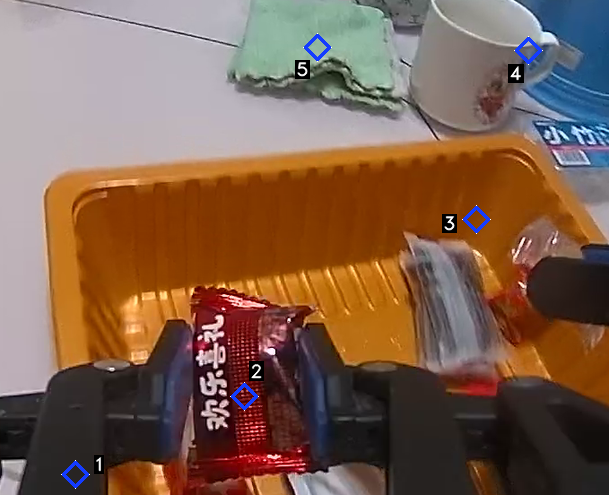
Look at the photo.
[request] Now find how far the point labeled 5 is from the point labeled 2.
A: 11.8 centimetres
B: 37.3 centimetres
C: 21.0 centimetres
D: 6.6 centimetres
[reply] B
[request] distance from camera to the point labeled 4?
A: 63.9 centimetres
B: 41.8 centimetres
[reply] B
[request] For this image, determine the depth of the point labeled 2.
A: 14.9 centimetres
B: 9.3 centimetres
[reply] A
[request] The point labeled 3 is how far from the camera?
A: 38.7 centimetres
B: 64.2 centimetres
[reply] A
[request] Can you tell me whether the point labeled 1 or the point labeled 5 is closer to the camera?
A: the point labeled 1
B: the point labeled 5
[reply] A
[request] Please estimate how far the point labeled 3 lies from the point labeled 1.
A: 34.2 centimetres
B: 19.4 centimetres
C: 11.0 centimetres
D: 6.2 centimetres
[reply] A
